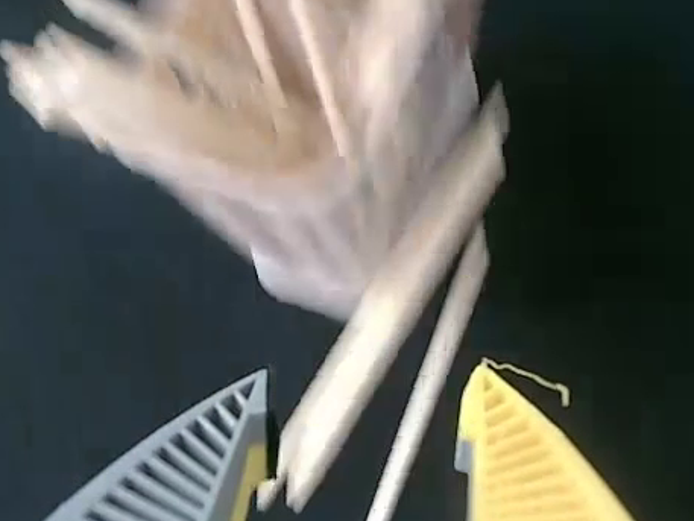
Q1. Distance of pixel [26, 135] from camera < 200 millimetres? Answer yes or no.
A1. no

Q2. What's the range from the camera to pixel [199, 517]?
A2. 89 millimetres

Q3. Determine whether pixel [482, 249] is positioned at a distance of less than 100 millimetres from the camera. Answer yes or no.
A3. no

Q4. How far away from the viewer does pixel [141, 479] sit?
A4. 95 millimetres

